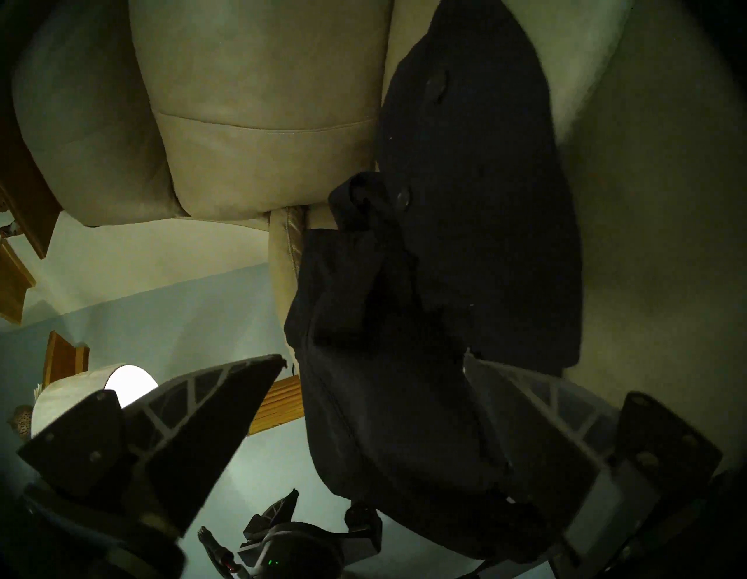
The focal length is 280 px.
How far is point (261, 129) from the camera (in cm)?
36.5
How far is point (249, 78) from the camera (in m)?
0.310
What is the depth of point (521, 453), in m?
0.074
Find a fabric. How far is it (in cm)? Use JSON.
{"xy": [452, 254], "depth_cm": 19.9}
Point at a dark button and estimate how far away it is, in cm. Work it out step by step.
Pixel: (436, 85)
Edge pixels: (433, 103), (439, 71)
Apparent size = sqrt((439 - 433)**2 + (103 - 71)**2) = 33 px
Real size ~ 2.2 cm
Distance from the camera = focal length * real size / apparent size = 280 * 2.2 / 33 = 18.7 cm
